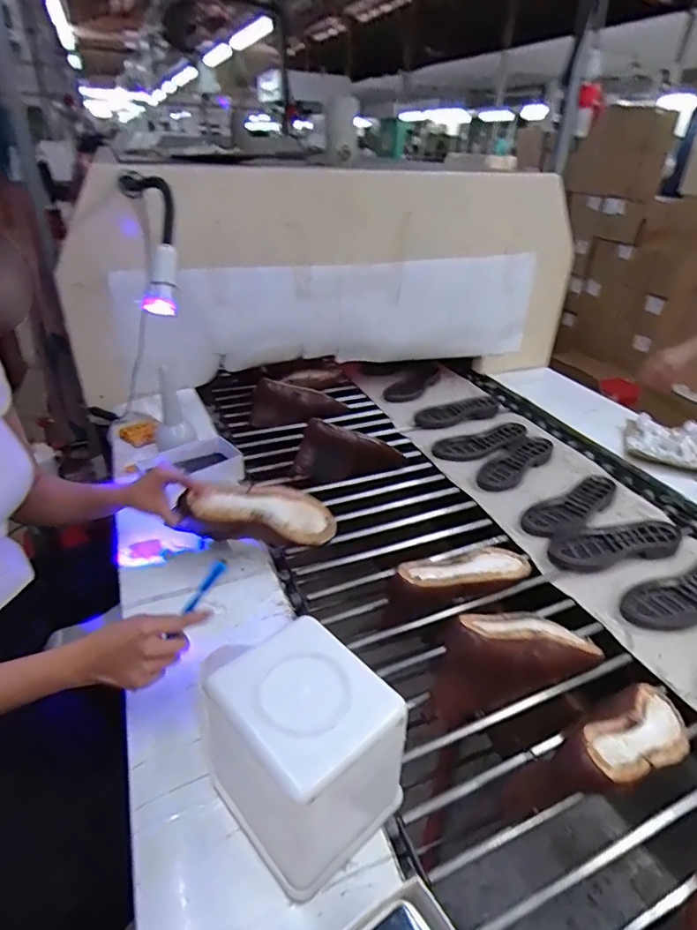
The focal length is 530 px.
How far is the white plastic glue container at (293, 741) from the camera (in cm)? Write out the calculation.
Edges: (219, 664), (352, 857)
Real span ~ 22.7 cm
Span in the image = sqrt((352 - 219)**2 + (857 - 664)**2) = 234 px
Distance = focal length * real span / span in the image = 530 * 22.7 / 234 = 51.4 cm
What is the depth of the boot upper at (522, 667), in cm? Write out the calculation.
Edges: (434, 718), (598, 647)
Real span ~ 23.8 cm
Span in the image = sqrt((598 - 434)**2 + (718 - 647)**2) = 179 px
Distance = focal length * real span / span in the image = 530 * 23.8 / 179 = 70.5 cm
